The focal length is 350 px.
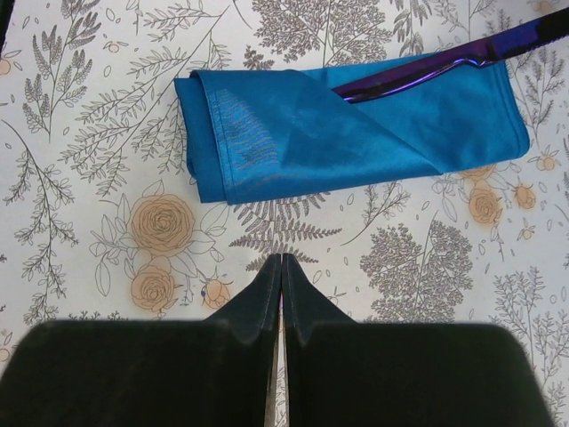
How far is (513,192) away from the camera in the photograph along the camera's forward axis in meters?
0.277

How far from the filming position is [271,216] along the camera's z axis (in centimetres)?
23.8

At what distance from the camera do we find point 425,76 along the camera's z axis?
25.1 cm

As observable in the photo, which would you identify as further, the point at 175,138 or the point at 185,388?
the point at 175,138

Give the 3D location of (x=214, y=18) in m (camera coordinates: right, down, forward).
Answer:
(-0.049, -0.140, 0.244)

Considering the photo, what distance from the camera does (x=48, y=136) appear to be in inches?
8.52

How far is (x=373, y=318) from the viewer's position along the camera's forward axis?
0.803ft

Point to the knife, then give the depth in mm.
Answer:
(418, 74), 250 mm

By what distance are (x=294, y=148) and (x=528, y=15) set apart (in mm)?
251

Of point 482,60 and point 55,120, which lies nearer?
point 55,120

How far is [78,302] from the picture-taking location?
21.1cm

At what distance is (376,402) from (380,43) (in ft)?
0.946

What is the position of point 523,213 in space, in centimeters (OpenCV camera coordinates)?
(19.1, -0.3, 27.7)

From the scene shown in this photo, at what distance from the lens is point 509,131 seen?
0.855 feet

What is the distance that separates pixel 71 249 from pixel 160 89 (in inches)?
4.61

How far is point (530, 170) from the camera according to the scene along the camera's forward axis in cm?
28.2

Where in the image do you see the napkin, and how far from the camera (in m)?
[338,133], 0.232 m

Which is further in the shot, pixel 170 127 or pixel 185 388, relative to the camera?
pixel 170 127

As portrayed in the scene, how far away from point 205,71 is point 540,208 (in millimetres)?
276
